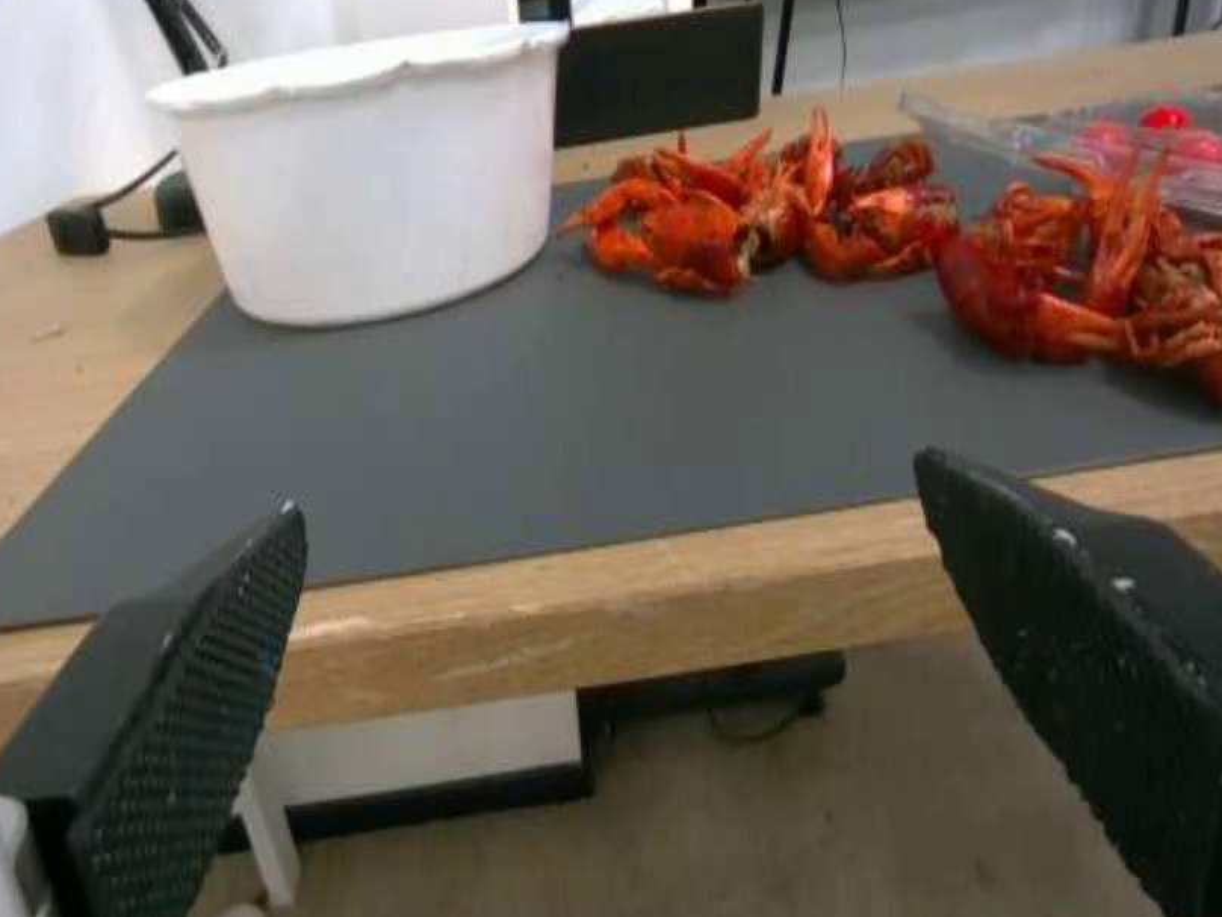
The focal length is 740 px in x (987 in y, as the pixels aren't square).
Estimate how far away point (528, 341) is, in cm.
32.0
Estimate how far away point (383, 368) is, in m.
0.316
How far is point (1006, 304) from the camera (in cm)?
24.7
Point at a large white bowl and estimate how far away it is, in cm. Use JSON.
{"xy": [371, 177], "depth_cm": 32.8}
